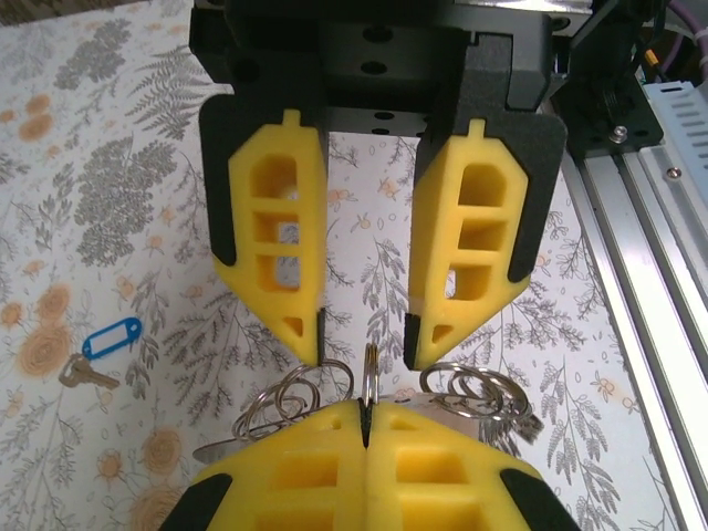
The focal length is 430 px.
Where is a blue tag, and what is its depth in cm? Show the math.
Pixel: (111, 337)
Endpoints: (82, 353), (142, 324)
Span in the image = sqrt((142 - 82)**2 + (353 - 324)**2) = 67 px
True span ~ 5.2 cm
Depth = focal length * true span / span in the image = 430 * 5.2 / 67 = 33.4 cm
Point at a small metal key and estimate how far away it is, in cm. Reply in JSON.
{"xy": [82, 374], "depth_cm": 33.1}
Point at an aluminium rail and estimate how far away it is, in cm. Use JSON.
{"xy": [653, 254], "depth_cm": 30.7}
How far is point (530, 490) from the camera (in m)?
0.059
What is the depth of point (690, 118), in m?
0.353
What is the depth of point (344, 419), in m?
0.082
